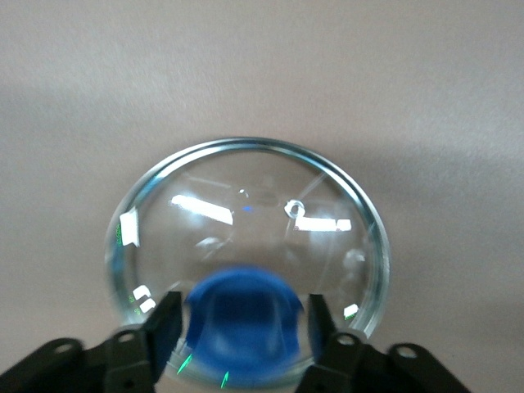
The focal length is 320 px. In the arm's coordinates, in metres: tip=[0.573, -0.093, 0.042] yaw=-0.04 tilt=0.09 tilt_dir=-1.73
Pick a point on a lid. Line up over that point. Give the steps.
Lid: at (246, 261)
Where the gripper would land: (244, 320)
Error right in the image ≈ -0.002 m
Error up in the image ≈ 0.014 m
Image right, in the arm's axes = (cos(yaw), sin(yaw)) = (cos(-0.04), sin(-0.04)) = (0.999, -0.040)
Image up, in the arm's axes = (-sin(yaw), cos(yaw)) = (0.040, 0.999)
Move = error right · image right + error up · image up = -0.002 · (0.999, -0.040) + 0.014 · (0.040, 0.999) = (-0.001, 0.014) m
Goal = tip + move = (0.573, -0.093) + (-0.001, 0.014) = (0.572, -0.079) m
Distance to move = √((-0.001)² + 0.014²) = 0.014 m
Lined up before the move (within 0.02 m)? 0.014 < 0.02, so yes
